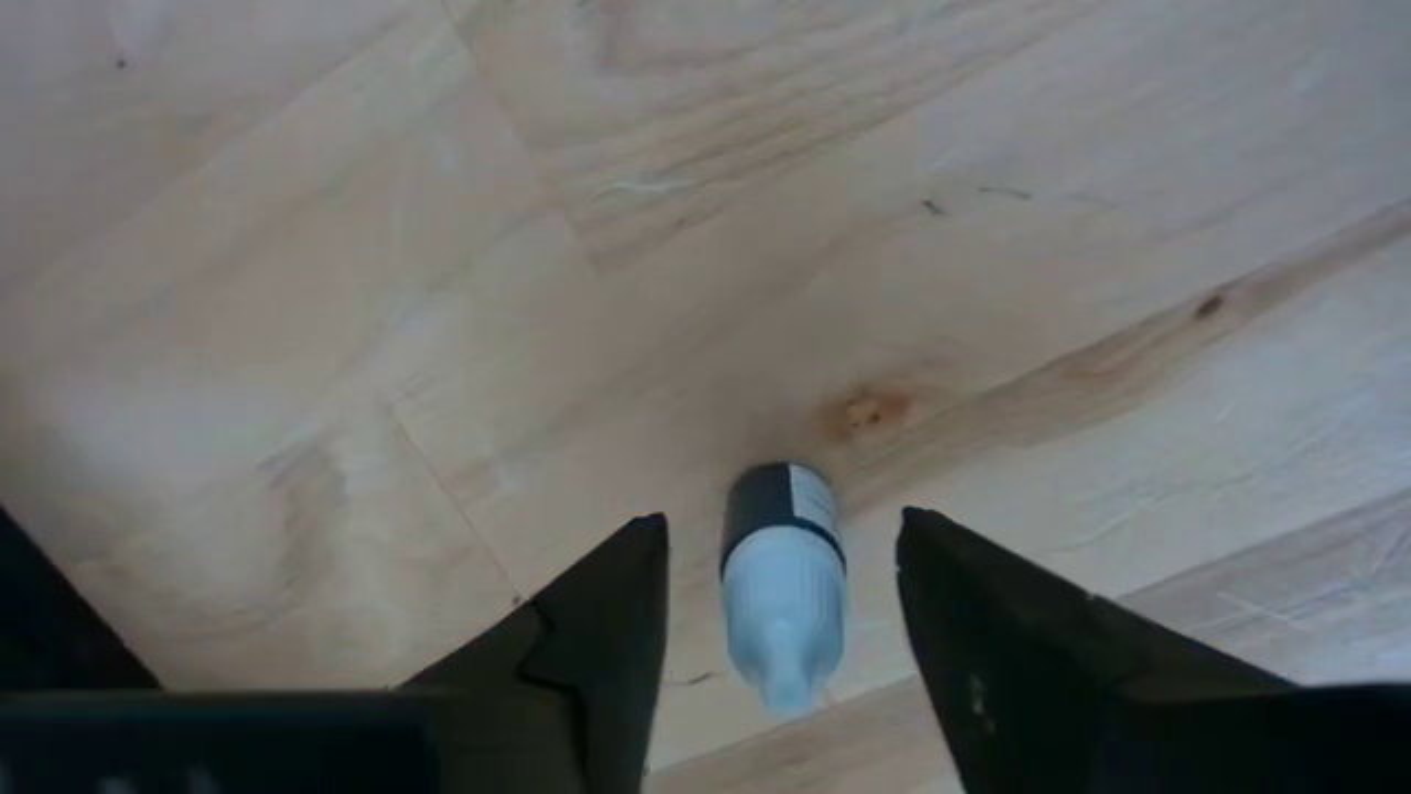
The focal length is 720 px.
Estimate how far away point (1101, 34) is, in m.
0.099
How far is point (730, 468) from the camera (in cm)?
12.2
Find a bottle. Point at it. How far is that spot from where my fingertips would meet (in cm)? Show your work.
Where the fingertips would meet: at (777, 529), depth ≈ 11.0 cm
Bottle: at (781, 550), depth ≈ 9.7 cm
Forward = object depth - fingertip depth = 9.7 - 11.0 = -1.3 cm
Right of the fingertips ≈ -0.1 cm
Down from the fingertips ≈ 0.1 cm
Distance = √(forward² + right² + down²) = √((-1.3)² + (-0.1)² + 0.1²) = 1.3 cm
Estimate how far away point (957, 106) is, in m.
0.103
